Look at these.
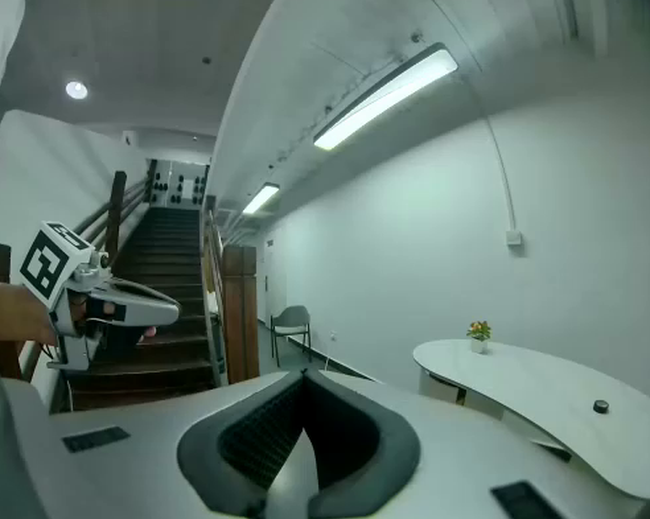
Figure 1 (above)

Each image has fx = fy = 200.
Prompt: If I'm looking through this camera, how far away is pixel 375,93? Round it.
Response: The depth of pixel 375,93 is 1.0 meters.

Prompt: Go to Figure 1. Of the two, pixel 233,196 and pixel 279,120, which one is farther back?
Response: Looking at pixel 233,196 and pixel 279,120, the one further back is pixel 233,196.

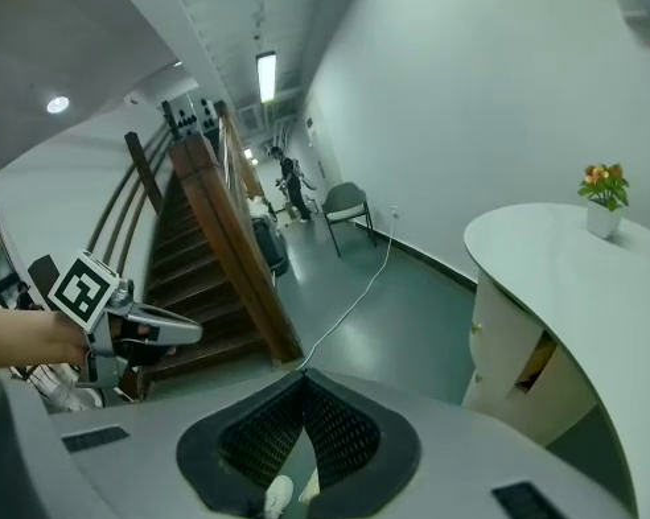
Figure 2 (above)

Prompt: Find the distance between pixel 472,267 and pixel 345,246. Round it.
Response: The distance separating pixel 472,267 and pixel 345,246 is roughly 1.3 meters.

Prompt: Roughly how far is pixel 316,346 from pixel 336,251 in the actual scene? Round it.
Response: Measured point to point, pixel 316,346 and pixel 336,251 are 1.2 meters apart.

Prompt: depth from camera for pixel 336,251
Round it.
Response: Looking through the camera, pixel 336,251 is about 2.1 meters away.

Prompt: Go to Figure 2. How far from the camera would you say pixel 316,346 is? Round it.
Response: The range from the camera to pixel 316,346 is 1.1 meters.

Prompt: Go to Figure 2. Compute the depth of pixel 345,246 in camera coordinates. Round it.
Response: Pixel 345,246 has a depth from the camera of 2.1 meters.

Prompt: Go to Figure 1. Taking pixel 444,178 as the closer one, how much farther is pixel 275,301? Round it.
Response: The distance from the camera to pixel 275,301 exceeds that to pixel 444,178 by 1.8 meters.

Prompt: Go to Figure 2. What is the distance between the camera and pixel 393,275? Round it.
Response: The range from the camera to pixel 393,275 is 1.5 meters.

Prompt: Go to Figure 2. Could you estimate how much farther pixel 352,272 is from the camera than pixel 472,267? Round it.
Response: Measured from the camera, pixel 352,272 sits behind pixel 472,267 by 0.7 meters.

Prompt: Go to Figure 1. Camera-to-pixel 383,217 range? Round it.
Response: The range from the camera to pixel 383,217 is 1.6 meters.

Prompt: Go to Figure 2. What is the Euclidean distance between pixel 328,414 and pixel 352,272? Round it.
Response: A straight line from pixel 328,414 to pixel 352,272 would be 1.6 meters long.

